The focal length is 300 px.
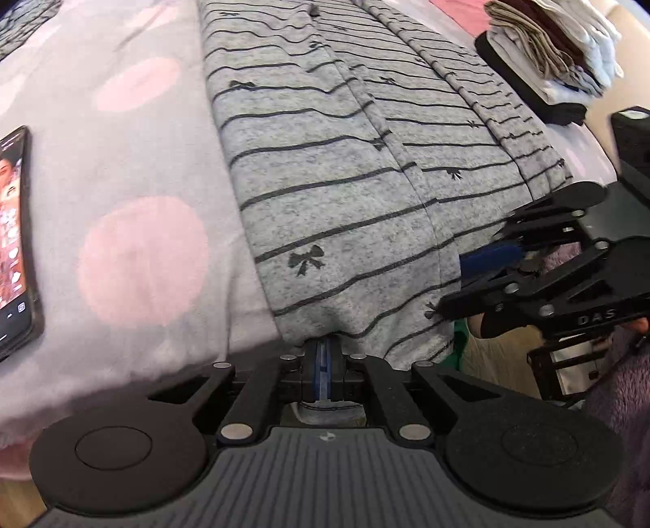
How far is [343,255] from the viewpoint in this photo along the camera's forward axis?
14.4 cm

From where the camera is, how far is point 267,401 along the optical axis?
0.07 m

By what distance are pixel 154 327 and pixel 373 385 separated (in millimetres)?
102

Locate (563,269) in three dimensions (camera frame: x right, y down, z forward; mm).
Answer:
(116, -1, 118)

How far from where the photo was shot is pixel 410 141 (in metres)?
0.22

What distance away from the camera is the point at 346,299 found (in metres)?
0.14

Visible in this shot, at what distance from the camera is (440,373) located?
3.41 inches

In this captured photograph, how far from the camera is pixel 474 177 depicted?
22.5 centimetres

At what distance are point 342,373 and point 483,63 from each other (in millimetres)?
517

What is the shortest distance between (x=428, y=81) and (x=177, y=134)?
268mm

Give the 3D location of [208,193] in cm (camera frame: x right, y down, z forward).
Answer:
(-6.4, -4.1, 15.1)

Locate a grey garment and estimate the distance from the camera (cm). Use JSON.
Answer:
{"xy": [345, 195], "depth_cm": 15.6}

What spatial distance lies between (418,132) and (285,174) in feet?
0.46

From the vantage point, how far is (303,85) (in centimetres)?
18.2

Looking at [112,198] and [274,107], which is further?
[274,107]

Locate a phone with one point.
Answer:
(16, 244)

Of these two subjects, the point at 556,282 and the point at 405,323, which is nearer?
the point at 556,282

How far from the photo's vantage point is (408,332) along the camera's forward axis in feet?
0.52

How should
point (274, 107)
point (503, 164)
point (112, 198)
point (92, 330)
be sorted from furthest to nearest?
point (503, 164) → point (274, 107) → point (112, 198) → point (92, 330)
